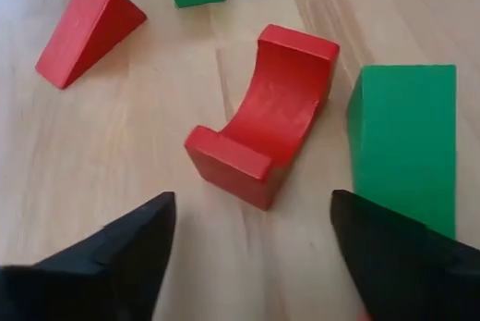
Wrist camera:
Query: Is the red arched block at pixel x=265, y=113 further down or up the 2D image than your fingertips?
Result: Up.
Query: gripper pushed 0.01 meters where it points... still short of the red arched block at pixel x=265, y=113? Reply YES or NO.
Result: YES.
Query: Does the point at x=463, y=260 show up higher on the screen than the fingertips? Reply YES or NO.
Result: NO.
